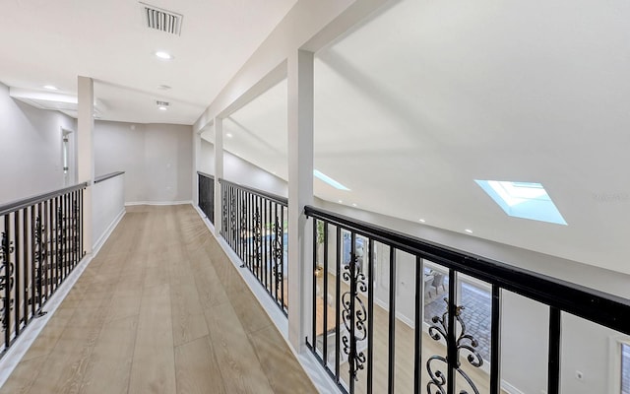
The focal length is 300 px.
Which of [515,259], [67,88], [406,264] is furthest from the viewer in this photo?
[406,264]

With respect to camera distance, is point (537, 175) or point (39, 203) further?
point (537, 175)

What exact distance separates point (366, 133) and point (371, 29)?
159 centimetres

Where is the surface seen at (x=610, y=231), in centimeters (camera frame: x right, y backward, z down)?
(292, -292, 35)

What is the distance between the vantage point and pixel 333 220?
149cm

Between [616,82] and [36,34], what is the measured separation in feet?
13.4

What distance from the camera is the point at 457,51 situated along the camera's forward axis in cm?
177

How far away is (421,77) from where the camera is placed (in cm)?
210

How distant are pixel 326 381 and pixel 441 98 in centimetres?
206

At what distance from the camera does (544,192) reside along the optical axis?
3.16 meters

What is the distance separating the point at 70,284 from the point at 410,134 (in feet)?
11.2

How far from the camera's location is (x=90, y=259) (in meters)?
3.25

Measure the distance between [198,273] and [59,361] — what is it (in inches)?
52.2

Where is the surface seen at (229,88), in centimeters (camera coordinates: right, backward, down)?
(-103, -358, -132)

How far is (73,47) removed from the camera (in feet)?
8.88

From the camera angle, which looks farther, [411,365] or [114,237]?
[411,365]

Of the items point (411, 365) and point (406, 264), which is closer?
point (411, 365)

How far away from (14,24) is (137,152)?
607 centimetres

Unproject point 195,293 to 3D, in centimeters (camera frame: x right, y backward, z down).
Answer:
(-100, -247, 80)

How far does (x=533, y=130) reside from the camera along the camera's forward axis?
7.09 ft

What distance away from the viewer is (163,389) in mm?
1427

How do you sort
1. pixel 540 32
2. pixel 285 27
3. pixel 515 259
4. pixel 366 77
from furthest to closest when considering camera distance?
pixel 515 259 > pixel 366 77 > pixel 285 27 > pixel 540 32

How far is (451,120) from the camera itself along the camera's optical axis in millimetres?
2471
